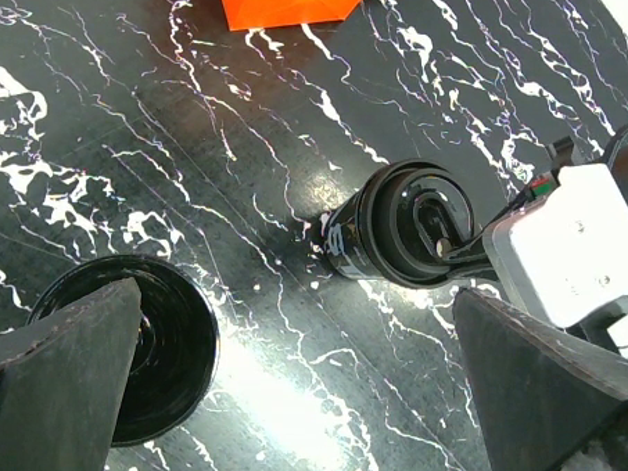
distance camera to pixel (x=124, y=99) (centimeters) = 40.6
pixel (x=405, y=438) range from camera (centimeters) = 45.4
pixel (x=223, y=28)-pixel (x=548, y=338) closer to camera = pixel (x=548, y=338)
pixel (x=610, y=412) range from camera (centimeters) = 7.7
far object pixel (x=542, y=412) vs pixel (x=429, y=76) = pixel (x=429, y=76)
Euclidean pixel (x=429, y=76)–pixel (x=542, y=412) (centimeters) = 46.7
pixel (x=124, y=99) distance from pixel (x=223, y=28) (centimeters) = 10.6
